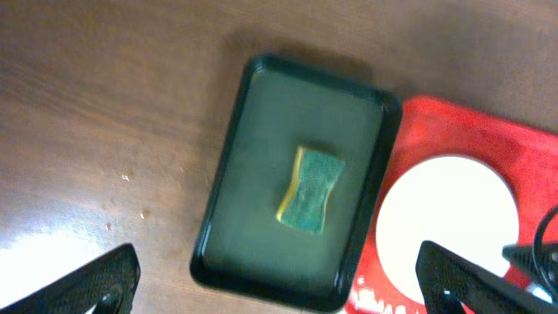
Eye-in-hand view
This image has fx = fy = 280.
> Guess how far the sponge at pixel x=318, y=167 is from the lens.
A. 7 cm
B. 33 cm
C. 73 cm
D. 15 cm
B.
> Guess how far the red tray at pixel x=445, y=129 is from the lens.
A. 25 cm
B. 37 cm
B.
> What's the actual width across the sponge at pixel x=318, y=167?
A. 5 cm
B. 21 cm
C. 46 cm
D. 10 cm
A.
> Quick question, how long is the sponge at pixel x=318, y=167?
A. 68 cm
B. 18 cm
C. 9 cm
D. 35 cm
C.
